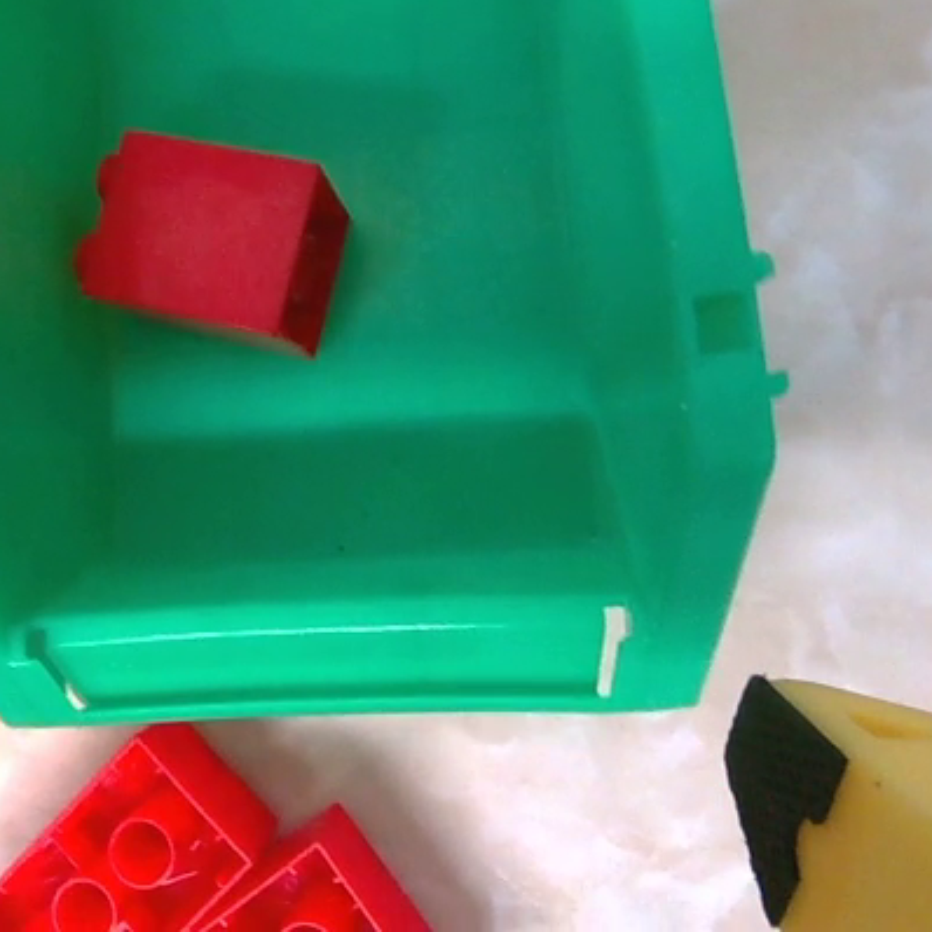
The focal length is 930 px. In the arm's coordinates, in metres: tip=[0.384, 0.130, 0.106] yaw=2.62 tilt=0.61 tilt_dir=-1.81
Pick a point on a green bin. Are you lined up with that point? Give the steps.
Green bin: at (661, 394)
Spot straight below the gripper: (411, 648)
Offset right in the image ≈ 0.036 m
Offset up in the image ≈ 0.037 m
Image right, in the arm's axes = (cos(yaw), sin(yaw)) = (cos(2.62), sin(2.62)) = (-0.867, 0.498)
Image up, in the arm's axes = (-sin(yaw), cos(yaw)) = (-0.498, -0.867)
Move = offset right × image right + offset up × image up = 0.036 × (-0.867, 0.498) + 0.037 × (-0.498, -0.867) = (-0.050, -0.014) m
New position = tip + move = (0.384, 0.130) + (-0.050, -0.014) = (0.334, 0.116) m
Distance to move = √((-0.050)² + (-0.014)²) = 0.052 m
Lined up (within 0.02 m)? 0.052 ≥ 0.02, so no
